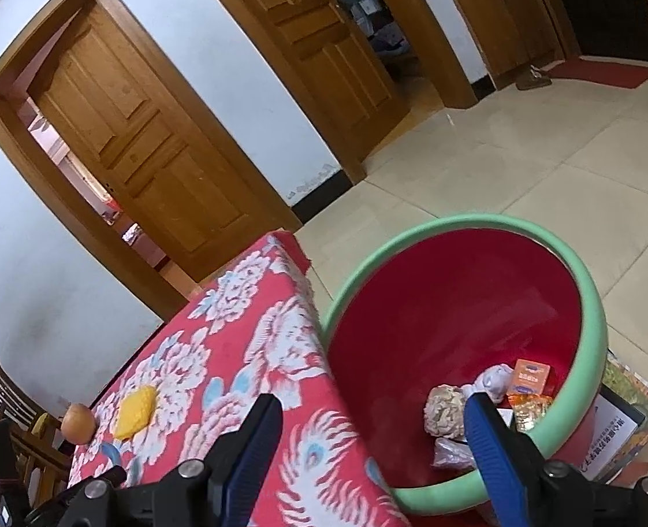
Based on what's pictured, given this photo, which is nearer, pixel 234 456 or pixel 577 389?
pixel 234 456

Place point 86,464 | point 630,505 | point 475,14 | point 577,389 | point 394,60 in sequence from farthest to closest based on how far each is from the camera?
point 394,60, point 475,14, point 86,464, point 577,389, point 630,505

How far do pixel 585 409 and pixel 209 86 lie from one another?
72.56 inches

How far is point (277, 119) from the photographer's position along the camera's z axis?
5.594ft

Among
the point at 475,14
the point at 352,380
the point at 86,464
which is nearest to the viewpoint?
the point at 352,380

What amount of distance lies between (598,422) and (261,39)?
1.905m

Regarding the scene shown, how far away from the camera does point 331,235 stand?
1.679 m

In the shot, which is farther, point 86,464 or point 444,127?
point 444,127

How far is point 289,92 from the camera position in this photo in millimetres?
1665

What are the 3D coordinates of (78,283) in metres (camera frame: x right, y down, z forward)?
(-1.415, 0.060, 1.679)

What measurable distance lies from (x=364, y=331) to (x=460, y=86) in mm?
2087

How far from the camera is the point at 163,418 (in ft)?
1.109

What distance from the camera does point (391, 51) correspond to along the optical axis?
3.162 m

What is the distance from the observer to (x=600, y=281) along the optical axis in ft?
2.214

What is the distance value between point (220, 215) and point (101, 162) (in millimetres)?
903

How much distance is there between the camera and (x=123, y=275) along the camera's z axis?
1.757 meters

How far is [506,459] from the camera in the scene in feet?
0.235

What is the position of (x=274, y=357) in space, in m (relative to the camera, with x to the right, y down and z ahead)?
(-0.044, 0.079, 0.293)

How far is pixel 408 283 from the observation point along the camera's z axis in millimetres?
345

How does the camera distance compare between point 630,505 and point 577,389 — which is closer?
point 630,505

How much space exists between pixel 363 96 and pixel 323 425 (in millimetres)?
2336

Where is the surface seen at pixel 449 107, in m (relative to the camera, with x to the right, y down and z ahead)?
(0.796, -1.072, 2.110)

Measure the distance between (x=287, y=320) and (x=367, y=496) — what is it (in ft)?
0.608
